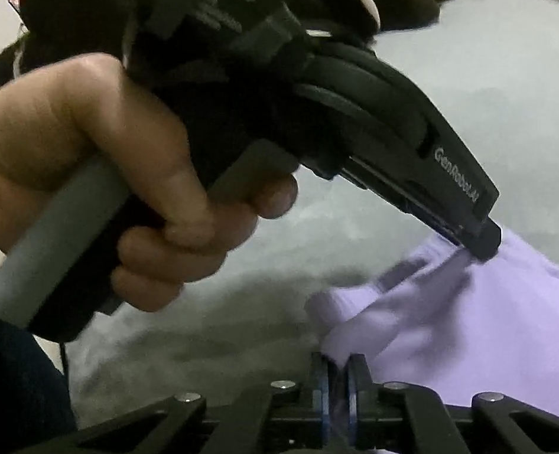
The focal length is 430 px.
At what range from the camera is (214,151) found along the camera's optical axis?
151mm

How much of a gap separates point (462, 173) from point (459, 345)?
86 mm

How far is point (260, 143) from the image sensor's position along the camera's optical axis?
0.159m

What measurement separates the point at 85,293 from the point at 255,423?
0.331 feet

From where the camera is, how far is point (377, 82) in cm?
11.2

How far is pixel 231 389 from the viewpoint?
0.667 ft

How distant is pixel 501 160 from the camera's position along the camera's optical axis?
0.341 m

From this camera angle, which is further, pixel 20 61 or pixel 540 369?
pixel 20 61

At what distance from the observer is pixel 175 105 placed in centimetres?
14.0

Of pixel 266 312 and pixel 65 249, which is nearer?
pixel 65 249

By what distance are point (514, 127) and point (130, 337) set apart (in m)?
0.391

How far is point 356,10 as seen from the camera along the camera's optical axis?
2.178ft

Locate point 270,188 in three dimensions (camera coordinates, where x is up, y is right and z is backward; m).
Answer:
(0.015, -0.004, -0.172)

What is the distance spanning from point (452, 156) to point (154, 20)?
0.311 feet

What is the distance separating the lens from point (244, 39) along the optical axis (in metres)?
0.116

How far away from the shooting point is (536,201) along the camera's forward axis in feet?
0.948

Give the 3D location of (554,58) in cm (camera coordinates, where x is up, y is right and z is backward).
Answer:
(29.7, 45.0, -60.2)

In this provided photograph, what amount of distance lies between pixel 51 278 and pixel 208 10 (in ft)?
0.340

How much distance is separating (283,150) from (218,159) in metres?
0.026

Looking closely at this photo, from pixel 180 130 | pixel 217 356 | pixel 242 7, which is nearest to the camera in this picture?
pixel 242 7

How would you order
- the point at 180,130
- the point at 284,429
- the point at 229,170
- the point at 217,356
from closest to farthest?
1. the point at 284,429
2. the point at 180,130
3. the point at 229,170
4. the point at 217,356

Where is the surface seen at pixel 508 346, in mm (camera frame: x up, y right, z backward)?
(-54, 105, -179)

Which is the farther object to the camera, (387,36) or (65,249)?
(387,36)
